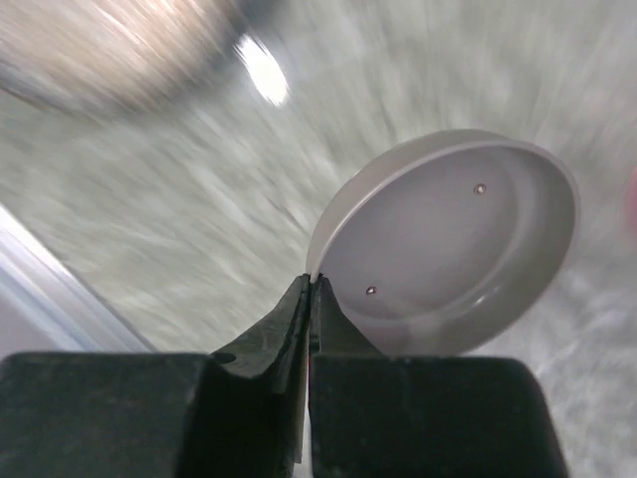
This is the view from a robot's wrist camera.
### Depth to the spot at [112, 71], please. Round it. Don't use digits.
twenty-four centimetres

### Range to the round grey lid at [458, 249]? Round it. Don't use digits.
sixteen centimetres

### What's the as-the-crow-flies distance from the spot at [515, 217] to the spot at [152, 340]? Round it. Don't use digits.
thirty-two centimetres

### Which is nearer to the camera, would you say: the spot at [316, 97] or the spot at [152, 340]?
the spot at [316, 97]

### Verify: the spot at [282, 228] has smaller depth from the camera than the spot at [612, 71].
nope

### Which is farther out, the spot at [515, 217] or the spot at [152, 348]?
the spot at [152, 348]

### Between the spot at [612, 71] and the round grey lid at [458, 249], how far is it? Round it. Don't use digits.
twelve centimetres

